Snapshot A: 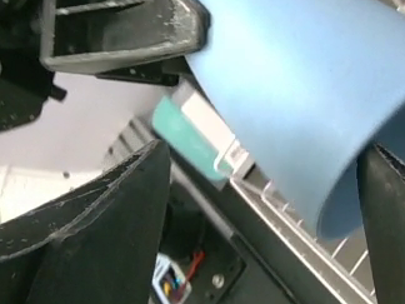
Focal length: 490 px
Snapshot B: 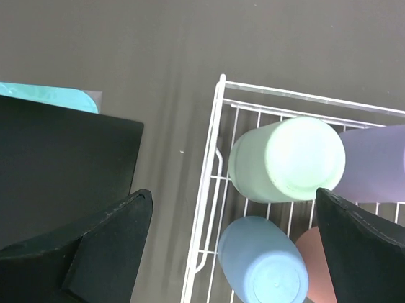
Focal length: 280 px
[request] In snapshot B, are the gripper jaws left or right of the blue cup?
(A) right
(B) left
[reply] (B) left
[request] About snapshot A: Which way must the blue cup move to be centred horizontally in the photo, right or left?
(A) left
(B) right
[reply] (A) left
